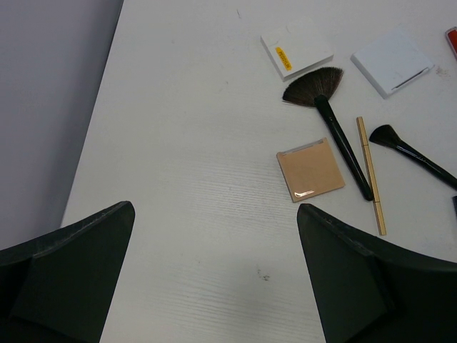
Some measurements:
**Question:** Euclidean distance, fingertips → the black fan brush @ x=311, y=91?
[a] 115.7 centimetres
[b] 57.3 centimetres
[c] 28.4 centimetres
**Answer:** c

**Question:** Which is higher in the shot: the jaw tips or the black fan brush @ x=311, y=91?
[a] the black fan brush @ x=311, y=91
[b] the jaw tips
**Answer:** a

